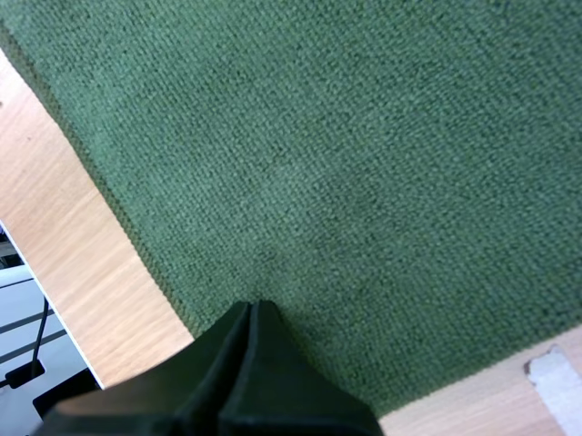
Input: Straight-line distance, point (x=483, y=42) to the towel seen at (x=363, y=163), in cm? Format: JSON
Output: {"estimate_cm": 4.3}
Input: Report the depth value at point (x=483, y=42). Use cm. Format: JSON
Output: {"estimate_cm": 9.1}
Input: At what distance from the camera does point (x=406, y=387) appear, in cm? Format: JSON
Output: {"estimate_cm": 10.7}
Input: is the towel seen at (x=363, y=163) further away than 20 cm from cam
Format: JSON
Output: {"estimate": false}
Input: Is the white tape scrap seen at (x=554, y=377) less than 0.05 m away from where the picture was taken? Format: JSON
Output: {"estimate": false}
